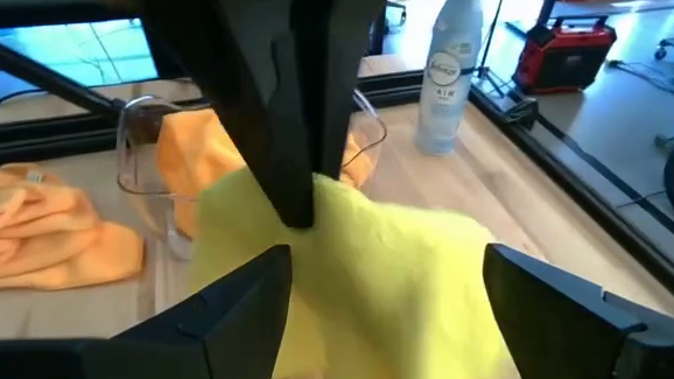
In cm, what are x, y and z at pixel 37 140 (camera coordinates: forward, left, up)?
(53.2, 40.5, 6.6)

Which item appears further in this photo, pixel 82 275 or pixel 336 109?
pixel 82 275

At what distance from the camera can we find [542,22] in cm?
238.6

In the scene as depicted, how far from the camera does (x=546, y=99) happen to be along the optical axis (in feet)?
7.96

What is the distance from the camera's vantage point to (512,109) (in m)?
0.58

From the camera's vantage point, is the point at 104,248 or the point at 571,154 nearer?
the point at 104,248

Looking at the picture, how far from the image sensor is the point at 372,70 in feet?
2.30

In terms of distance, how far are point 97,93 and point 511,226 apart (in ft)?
1.75

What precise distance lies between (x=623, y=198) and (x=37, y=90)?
2172 millimetres

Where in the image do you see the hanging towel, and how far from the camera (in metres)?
[362,265], 0.107 metres

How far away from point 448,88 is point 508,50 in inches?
114.13

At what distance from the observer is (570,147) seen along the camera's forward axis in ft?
6.67

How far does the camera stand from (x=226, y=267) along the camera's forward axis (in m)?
0.14

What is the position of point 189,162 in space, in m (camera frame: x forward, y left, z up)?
(0.394, 0.150, 0.027)

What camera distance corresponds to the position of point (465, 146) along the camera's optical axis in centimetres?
55.3

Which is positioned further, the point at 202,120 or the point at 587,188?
the point at 587,188

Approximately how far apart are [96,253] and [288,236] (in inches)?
13.92

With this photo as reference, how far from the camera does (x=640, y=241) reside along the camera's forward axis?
0.40 m
